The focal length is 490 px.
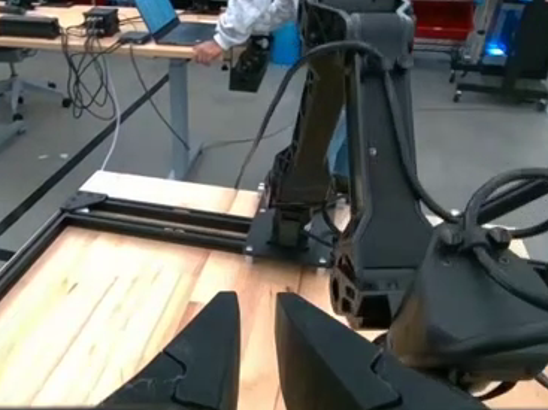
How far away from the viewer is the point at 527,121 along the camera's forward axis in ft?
12.492

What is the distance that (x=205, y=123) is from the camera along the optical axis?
10.901ft

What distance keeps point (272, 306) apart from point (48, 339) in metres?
0.293

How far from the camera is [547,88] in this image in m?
4.071

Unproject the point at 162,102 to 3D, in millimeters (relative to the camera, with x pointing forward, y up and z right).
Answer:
(3575, 765, -840)

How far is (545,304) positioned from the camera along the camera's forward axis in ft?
0.740

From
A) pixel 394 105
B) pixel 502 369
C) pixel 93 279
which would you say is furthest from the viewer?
pixel 93 279

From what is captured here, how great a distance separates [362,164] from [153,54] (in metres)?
1.820

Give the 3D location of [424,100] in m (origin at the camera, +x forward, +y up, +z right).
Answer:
(4.077, 0.826, 1.182)

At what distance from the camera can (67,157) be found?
9.481 feet

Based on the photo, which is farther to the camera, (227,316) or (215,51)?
(215,51)

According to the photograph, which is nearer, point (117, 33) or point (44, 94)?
point (117, 33)

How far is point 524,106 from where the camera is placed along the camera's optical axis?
13.366 ft

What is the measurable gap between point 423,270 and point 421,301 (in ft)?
0.056

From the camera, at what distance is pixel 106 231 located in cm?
76.6

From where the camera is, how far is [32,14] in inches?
89.67

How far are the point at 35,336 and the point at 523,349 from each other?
0.545 metres

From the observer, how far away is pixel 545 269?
721 mm

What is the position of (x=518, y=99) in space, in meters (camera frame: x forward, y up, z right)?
(4.116, 0.828, 1.911)

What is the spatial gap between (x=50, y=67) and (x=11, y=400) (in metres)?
4.033

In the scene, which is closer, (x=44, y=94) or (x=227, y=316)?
(x=227, y=316)

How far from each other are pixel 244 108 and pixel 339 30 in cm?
323.7

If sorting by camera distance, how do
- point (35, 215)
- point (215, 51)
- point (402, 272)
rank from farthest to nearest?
point (35, 215) > point (215, 51) > point (402, 272)
